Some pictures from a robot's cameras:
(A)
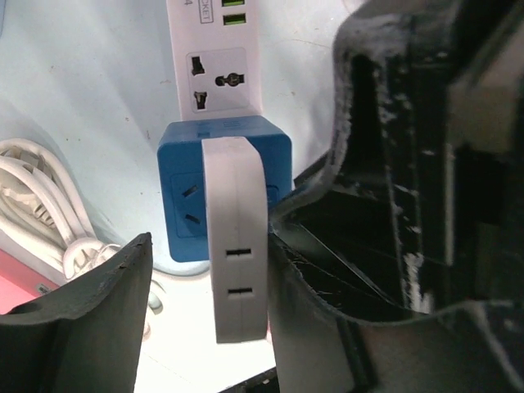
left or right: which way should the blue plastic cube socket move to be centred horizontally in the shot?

right

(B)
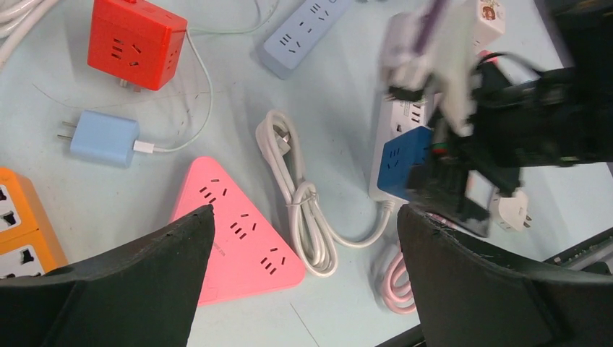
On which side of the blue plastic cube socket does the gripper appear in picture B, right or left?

right

